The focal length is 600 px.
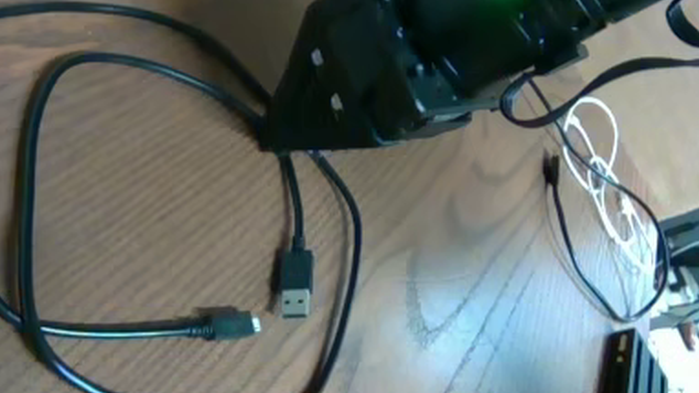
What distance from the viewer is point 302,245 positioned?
288 mm

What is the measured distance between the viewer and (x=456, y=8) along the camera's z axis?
0.228 metres

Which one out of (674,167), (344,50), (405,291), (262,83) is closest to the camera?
(344,50)

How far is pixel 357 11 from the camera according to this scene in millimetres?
230

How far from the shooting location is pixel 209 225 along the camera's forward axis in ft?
0.839

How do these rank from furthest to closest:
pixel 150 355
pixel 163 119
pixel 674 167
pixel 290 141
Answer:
1. pixel 674 167
2. pixel 290 141
3. pixel 163 119
4. pixel 150 355

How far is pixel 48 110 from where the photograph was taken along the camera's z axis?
220 mm

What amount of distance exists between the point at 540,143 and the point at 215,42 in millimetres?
384

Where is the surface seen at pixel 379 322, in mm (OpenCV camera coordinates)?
(15, 67, 314)

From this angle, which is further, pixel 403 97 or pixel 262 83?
pixel 262 83

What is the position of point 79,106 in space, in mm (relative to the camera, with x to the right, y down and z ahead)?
(-108, -36, 230)

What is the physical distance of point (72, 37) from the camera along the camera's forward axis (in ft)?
0.791

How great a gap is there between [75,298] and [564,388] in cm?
36.1

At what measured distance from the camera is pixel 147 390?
20.5cm

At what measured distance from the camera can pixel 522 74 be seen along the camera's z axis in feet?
0.788

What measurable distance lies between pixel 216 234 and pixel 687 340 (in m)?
3.752

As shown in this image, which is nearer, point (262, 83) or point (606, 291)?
point (262, 83)

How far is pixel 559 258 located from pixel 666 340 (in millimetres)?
3252

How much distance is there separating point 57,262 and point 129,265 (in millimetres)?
28

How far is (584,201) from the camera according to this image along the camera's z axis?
0.620 meters

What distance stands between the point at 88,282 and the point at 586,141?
0.616m

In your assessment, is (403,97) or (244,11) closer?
(403,97)

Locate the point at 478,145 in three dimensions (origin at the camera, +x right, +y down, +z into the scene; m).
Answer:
(0.101, -0.040, 0.487)
